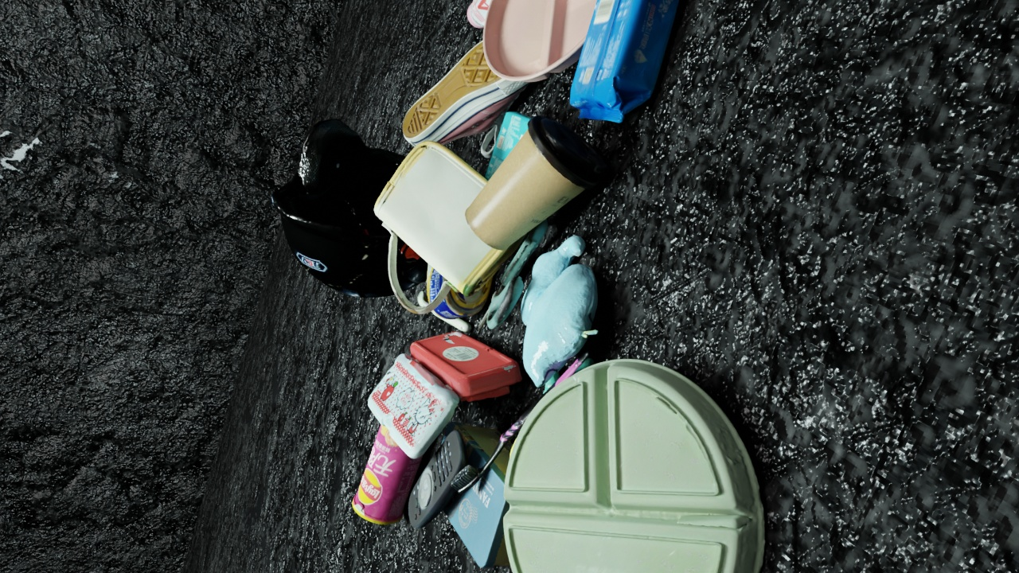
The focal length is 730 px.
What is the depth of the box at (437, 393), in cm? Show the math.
Edges: (397, 445), (514, 360)
Physical span parallel to the image plane ≈ 16.5 cm
Span in the image = √((514 − 397)² + (445 − 360)²) = 145 px
Distance = focal length × physical span ÷ span in the image = 730 × 16.5 ÷ 145 = 83.1 cm
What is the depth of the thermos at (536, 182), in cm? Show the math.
Edges: (575, 133), (493, 248)
Physical span parallel to the image plane ≈ 14.5 cm
Span in the image = √((575 − 493)² + (248 − 133)²) = 141 px
Distance = focal length × physical span ÷ span in the image = 730 × 14.5 ÷ 141 = 75.1 cm
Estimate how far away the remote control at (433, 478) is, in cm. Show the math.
Edges: (463, 440), (412, 527)
Physical span parallel to the image plane ≈ 10.3 cm
Span in the image = √((463 − 412)² + (527 − 440)²) = 101 px
Distance = focal length × physical span ÷ span in the image = 730 × 10.3 ÷ 101 = 74.4 cm
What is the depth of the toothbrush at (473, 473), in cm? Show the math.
Edges: (454, 489), (588, 360)
Physical span parallel to the image plane ≈ 17.1 cm
Span in the image = √((588 − 454)² + (489 − 360)²) = 186 px
Distance = focal length × physical span ÷ span in the image = 730 × 17.1 ÷ 186 = 67.1 cm
